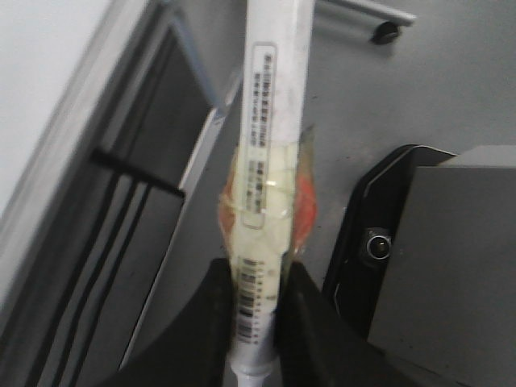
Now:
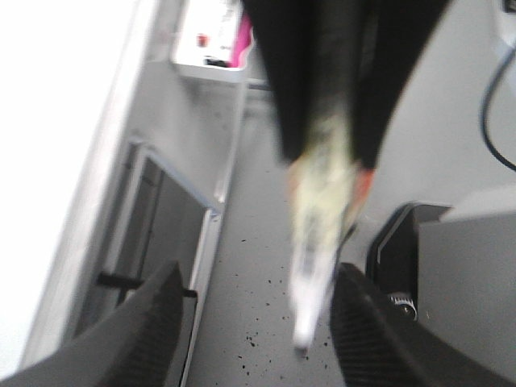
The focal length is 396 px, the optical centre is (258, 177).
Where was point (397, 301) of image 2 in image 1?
[374, 235]
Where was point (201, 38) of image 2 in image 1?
out of view
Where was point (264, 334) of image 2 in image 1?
hidden
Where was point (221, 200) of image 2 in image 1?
[227, 103]
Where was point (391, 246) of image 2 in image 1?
[382, 183]
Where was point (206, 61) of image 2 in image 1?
out of view
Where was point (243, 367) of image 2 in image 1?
hidden
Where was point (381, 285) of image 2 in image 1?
[363, 217]
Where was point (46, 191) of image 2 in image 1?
[49, 30]
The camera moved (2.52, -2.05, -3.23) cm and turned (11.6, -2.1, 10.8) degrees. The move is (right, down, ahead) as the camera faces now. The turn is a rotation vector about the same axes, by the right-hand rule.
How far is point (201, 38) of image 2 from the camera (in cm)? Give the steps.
Same point in image 1: out of view, so can't triangulate
Estimated depth ≈ 47.5 cm
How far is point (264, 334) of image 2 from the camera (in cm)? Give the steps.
Same point in image 1: hidden, so can't triangulate
Estimated depth ≈ 98.1 cm
